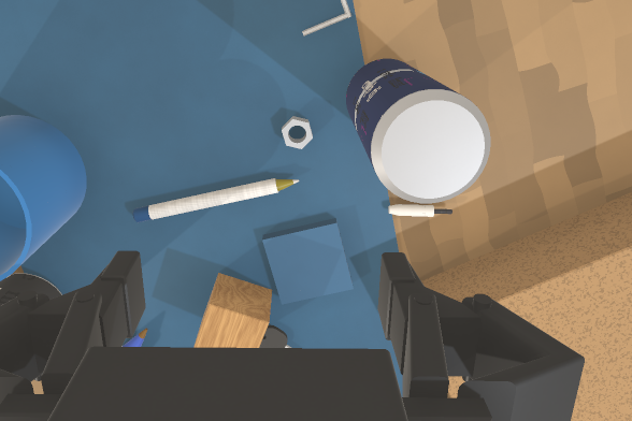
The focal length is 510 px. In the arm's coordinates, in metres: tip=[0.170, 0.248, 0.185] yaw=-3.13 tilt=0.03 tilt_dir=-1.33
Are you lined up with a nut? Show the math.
Nut: pixel (293, 141)
Spot straight below the gripper: (281, 126)
Gap right in the picture ≈ 0.009 m
Gap up in the picture ≈ -0.008 m
Picture right, in the arm's axes = (cos(yaw), sin(yaw)) = (cos(-3.13), sin(-3.13)) = (-1.000, -0.012)
Picture up, in the arm's axes = (-sin(yaw), cos(yaw)) = (0.012, -1.000)
Move = gap right * picture right + gap up * picture up = 0.009 * (-1.000, -0.012) + (-0.008) * (0.012, -1.000) = (-0.009, 0.008) m
New position = tip + move = (0.170, 0.248) + (-0.009, 0.008) = (0.161, 0.256) m
Distance to move = sqrt((-0.009)^2 + 0.008^2) = 0.012 m
Lined up (within 0.02 m)? 0.012 < 0.02, so yes
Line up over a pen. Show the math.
Pen: pixel (211, 199)
Spot straight below the gripper: (281, 126)
Gap right in the picture ≈ -0.051 m
Gap up in the picture ≈ -0.050 m
Picture right, in the arm's axes = (cos(yaw), sin(yaw)) = (cos(-3.13), sin(-3.13)) = (-1.000, -0.012)
Picture up, in the arm's axes = (-sin(yaw), cos(yaw)) = (0.012, -1.000)
Move = gap right * picture right + gap up * picture up = -0.051 * (-1.000, -0.012) + (-0.050) * (0.012, -1.000) = (0.050, 0.051) m
New position = tip + move = (0.170, 0.248) + (0.050, 0.051) = (0.220, 0.299) m
Distance to move = sqrt(0.050^2 + 0.051^2) = 0.071 m
Lined up before moving (within 0.02 m)? 0.071 >= 0.02, so no
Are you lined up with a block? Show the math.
Block: pixel (234, 315)
Spot straight below the gripper: (281, 126)
Gap right in the picture ≈ -0.031 m
Gap up in the picture ≈ -0.124 m
Picture right, in the arm's axes = (cos(yaw), sin(yaw)) = (cos(-3.13), sin(-3.13)) = (-1.000, -0.012)
Picture up, in the arm's axes = (-sin(yaw), cos(yaw)) = (0.012, -1.000)
Move = gap right * picture right + gap up * picture up = -0.031 * (-1.000, -0.012) + (-0.124) * (0.012, -1.000) = (0.030, 0.124) m
New position = tip + move = (0.170, 0.248) + (0.030, 0.124) = (0.200, 0.372) m
Distance to move = sqrt(0.030^2 + 0.124^2) = 0.128 m
Lined up (within 0.02 m)? 0.128 >= 0.02, so no
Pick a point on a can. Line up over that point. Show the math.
Can: pixel (417, 131)
Spot straight below the gripper: (281, 126)
Gap right in the picture ≈ 0.063 m
Gap up in the picture ≈ 0.030 m
Picture right, in the arm's axes = (cos(yaw), sin(yaw)) = (cos(-3.13), sin(-3.13)) = (-1.000, -0.012)
Picture up, in the arm's axes = (-sin(yaw), cos(yaw)) = (0.012, -1.000)
Move = gap right * picture right + gap up * picture up = 0.063 * (-1.000, -0.012) + 0.030 * (0.012, -1.000) = (-0.063, -0.031) m
New position = tip + move = (0.170, 0.248) + (-0.063, -0.031) = (0.107, 0.217) m
Distance to move = sqrt((-0.063)^2 + (-0.031)^2) = 0.070 m
Lined up before moving (within 0.02 m)? 0.070 >= 0.02, so no
